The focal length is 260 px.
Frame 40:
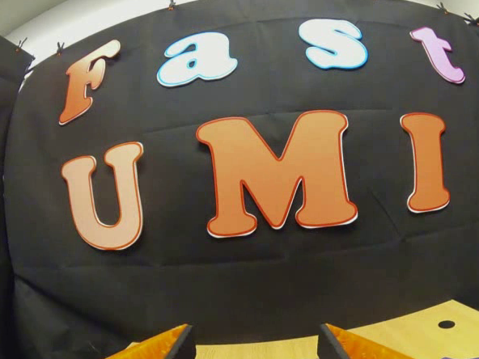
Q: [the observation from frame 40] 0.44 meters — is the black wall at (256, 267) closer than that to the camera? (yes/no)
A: No.
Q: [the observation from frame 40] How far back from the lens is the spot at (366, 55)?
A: Somewhere near 0.631 meters.
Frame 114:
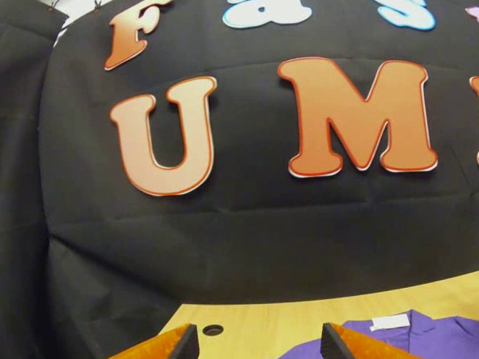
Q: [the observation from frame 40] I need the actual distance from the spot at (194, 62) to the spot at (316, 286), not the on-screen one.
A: roughly 0.809 meters
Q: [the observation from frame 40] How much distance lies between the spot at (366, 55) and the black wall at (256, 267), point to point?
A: The distance is about 0.771 meters.
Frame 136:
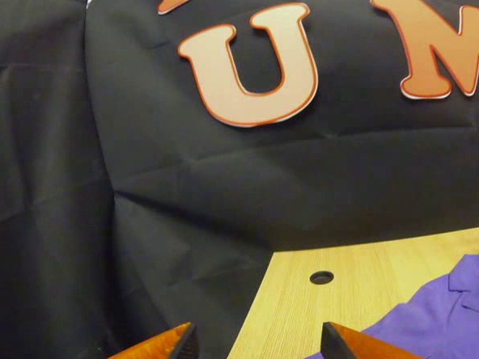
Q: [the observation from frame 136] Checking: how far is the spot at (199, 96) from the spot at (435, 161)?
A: Close to 0.595 meters.
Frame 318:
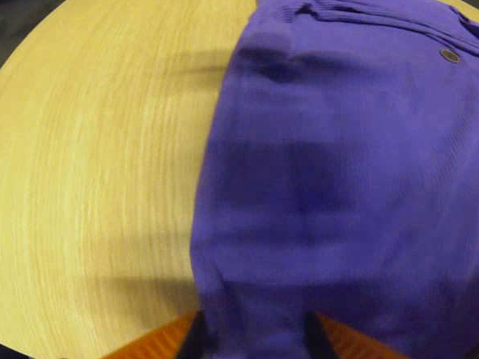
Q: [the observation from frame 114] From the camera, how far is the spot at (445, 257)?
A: About 0.554 meters from the camera.
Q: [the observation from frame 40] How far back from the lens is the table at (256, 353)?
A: The camera is 0.592 meters from the table at (256, 353).
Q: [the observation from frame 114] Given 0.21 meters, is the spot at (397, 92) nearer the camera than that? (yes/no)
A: No.
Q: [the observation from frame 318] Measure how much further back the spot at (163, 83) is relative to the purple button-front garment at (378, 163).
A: 0.038 meters behind.
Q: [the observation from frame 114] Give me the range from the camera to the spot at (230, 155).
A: 0.619 meters from the camera.
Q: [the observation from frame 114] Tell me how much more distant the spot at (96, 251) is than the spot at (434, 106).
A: It's 0.229 meters farther away.
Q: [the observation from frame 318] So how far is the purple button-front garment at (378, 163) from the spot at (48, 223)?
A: 0.229 meters
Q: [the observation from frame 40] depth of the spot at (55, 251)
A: 0.682 meters, roughly.
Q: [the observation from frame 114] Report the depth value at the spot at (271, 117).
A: That's 0.588 meters.
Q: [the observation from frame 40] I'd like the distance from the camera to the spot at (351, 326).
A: It's 0.600 meters away.
